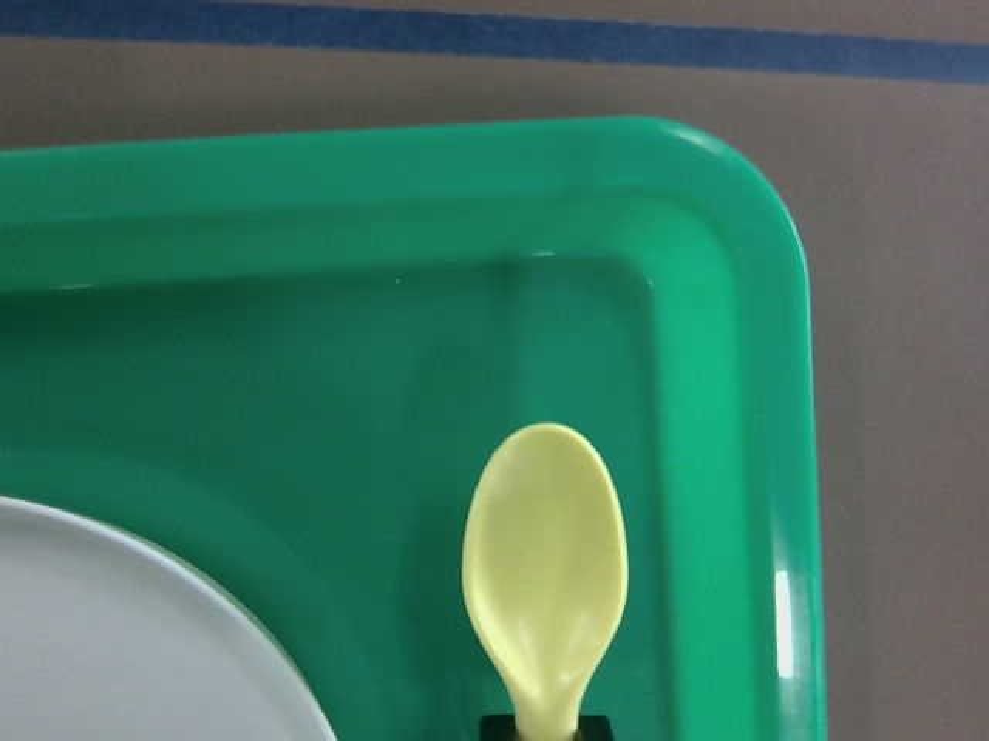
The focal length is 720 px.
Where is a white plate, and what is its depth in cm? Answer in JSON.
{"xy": [121, 647], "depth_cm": 16.5}
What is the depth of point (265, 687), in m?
0.16
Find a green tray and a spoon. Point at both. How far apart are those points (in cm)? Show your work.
Green tray: pixel (275, 343), depth ≈ 16.9 cm
Spoon: pixel (544, 539), depth ≈ 15.0 cm
Difference across the image ≈ 7.5 cm
Depth difference = 16.9 − 15.0 = 1.9 cm
Distance = √(difference across the image² + depth difference²) = √(7.5² + 1.9²) = 7.7 cm
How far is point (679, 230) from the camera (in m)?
0.15
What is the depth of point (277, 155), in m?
0.14
